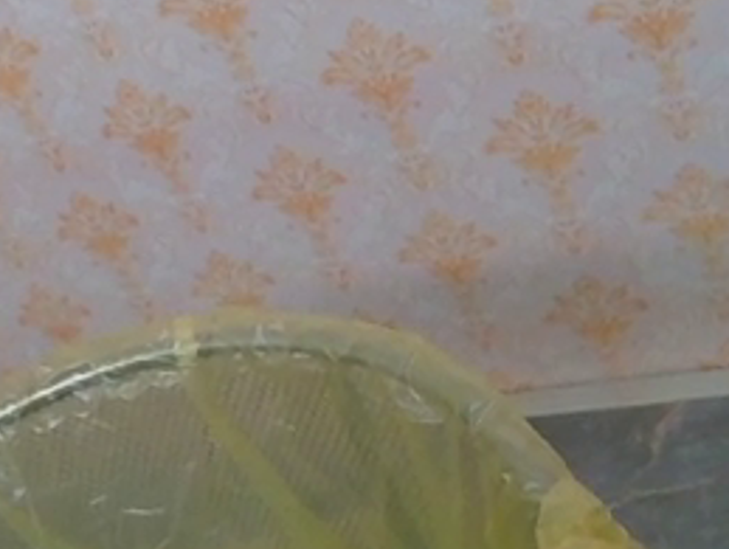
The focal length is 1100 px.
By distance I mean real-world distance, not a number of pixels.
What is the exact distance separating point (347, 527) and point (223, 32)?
0.313 metres

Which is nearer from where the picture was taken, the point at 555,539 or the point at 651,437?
the point at 555,539

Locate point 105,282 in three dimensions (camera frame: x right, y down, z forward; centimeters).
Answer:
(-17.1, 0.5, 71.9)

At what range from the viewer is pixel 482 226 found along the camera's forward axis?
0.627 meters

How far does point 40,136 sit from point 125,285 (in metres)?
0.117

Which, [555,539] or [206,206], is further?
[206,206]

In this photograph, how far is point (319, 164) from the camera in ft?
2.042

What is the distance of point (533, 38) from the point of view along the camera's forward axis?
54.5 centimetres

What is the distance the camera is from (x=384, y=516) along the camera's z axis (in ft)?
1.140

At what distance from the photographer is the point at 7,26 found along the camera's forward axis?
23.74 inches

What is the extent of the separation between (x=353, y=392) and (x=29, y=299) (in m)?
0.490

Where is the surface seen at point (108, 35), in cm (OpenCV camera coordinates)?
(-14.0, -13.1, 59.3)

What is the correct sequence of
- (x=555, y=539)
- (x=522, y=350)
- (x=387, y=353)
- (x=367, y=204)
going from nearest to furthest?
(x=555, y=539)
(x=387, y=353)
(x=367, y=204)
(x=522, y=350)

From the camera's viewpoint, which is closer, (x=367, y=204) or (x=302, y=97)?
(x=302, y=97)

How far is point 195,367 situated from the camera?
332 millimetres

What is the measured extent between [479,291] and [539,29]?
0.176 meters

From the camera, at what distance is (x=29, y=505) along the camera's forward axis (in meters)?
0.351

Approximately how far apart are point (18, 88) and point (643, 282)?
1.232 feet

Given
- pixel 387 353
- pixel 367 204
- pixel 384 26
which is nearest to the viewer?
pixel 387 353

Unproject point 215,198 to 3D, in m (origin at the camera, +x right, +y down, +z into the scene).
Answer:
(-0.089, -0.046, 0.654)

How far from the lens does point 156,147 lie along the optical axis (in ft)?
2.095

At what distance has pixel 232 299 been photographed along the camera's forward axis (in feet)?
2.315

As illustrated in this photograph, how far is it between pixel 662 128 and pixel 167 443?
12.99 inches
